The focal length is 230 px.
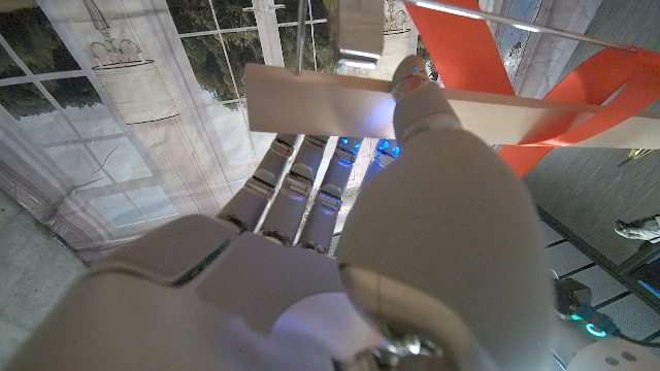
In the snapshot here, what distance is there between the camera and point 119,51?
44.0 centimetres

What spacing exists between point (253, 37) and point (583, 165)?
216.7 centimetres

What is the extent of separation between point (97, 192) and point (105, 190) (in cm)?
2.0

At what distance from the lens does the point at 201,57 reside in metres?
0.481

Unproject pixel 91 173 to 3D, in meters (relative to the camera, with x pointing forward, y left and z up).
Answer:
(0.560, 0.594, 0.045)

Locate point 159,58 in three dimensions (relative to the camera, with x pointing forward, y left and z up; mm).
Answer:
(463, 353, 253)

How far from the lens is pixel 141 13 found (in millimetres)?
419

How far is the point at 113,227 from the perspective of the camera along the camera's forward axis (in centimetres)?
66.4

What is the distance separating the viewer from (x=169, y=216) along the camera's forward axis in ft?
2.271

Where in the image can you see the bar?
(341, 103)

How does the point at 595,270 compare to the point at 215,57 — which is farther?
the point at 595,270

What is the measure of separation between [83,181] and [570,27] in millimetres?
1386

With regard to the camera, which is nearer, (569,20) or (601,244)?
(569,20)

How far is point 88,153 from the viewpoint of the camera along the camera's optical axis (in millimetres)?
532

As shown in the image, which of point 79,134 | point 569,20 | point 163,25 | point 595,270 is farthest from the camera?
point 595,270

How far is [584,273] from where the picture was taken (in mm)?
1471

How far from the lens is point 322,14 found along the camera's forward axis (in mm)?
495

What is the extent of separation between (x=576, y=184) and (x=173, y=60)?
235.4 centimetres
